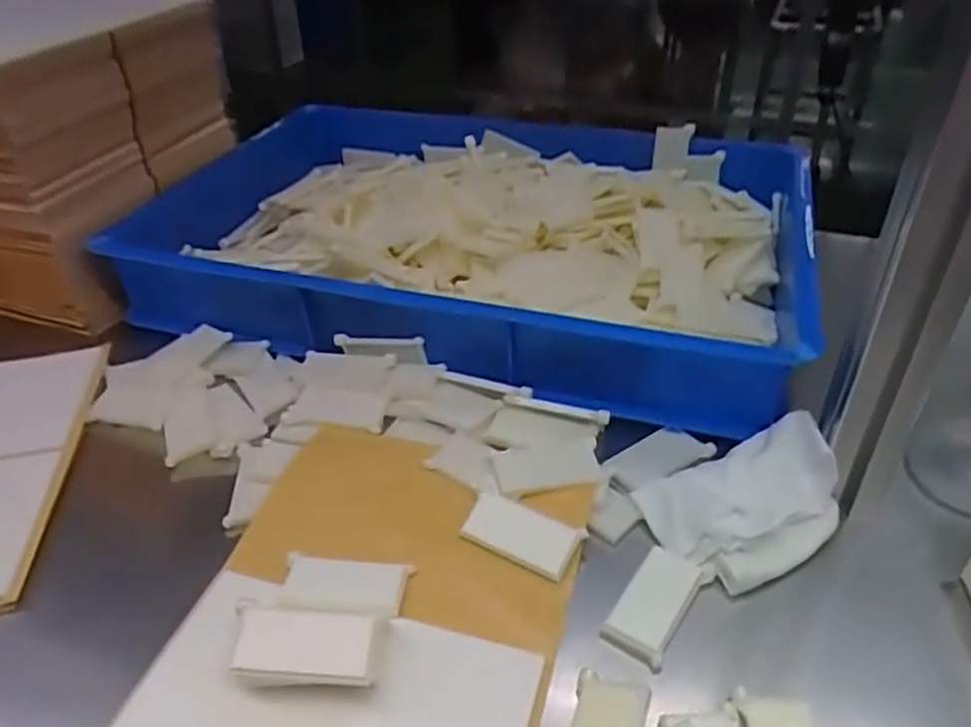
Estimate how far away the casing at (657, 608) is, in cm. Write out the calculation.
Opposite edges: (686, 560), (628, 653)
Real size ≈ 6.6 cm
Apparent size = √((686 - 628)² + (653 - 560)²) = 110 px
Focal length ≈ 730 px
Depth = focal length · real size / apparent size = 730 · 6.6 / 110 = 43.8 cm
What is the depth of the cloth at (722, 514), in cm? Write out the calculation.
Opposite edges: (658, 543), (835, 457)
Real size ≈ 12.8 cm
Apparent size = √((835 - 658)² + (543 - 457)²) = 197 px
Depth = focal length · real size / apparent size = 730 · 12.8 / 197 = 47.4 cm
